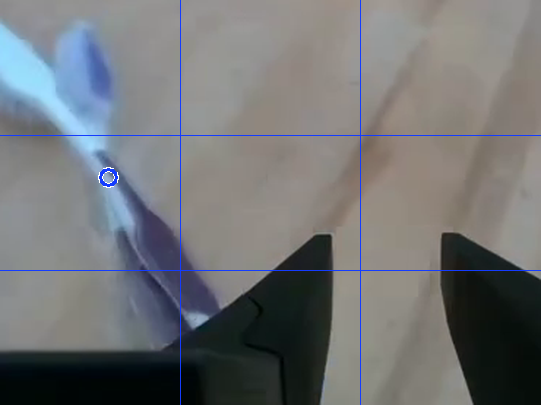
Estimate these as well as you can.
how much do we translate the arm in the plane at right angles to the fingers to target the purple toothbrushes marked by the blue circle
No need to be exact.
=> About 3 in left and 0 in up.
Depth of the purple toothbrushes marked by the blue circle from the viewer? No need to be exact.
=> The purple toothbrushes marked by the blue circle sits about 6 in away.
